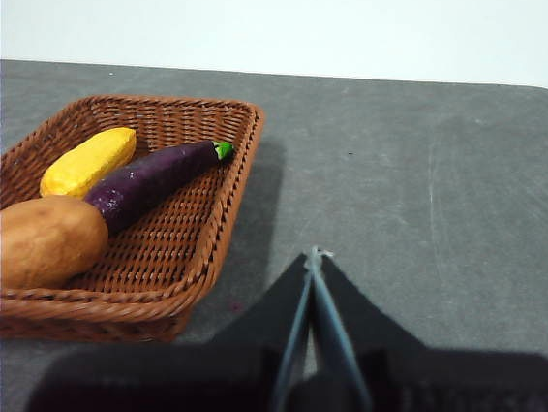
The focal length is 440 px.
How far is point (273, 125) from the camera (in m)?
0.557
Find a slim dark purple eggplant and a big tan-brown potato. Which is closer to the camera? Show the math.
Slim dark purple eggplant: pixel (150, 182), depth ≈ 34.7 cm
Big tan-brown potato: pixel (47, 240), depth ≈ 25.8 cm
Comparison: 25.8 < 34.7
Closer: big tan-brown potato
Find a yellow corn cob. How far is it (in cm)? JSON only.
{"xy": [88, 161], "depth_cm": 35.7}
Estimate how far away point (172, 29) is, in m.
0.694
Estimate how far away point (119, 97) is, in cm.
44.4
